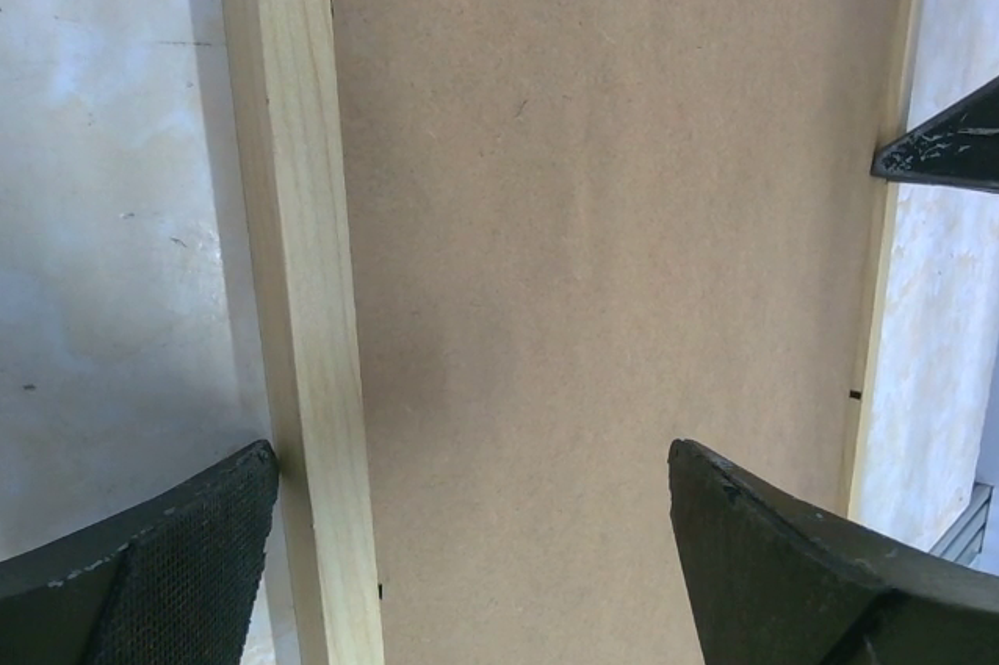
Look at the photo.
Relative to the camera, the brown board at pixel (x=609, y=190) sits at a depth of 20.5 cm.
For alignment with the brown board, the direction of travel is right.
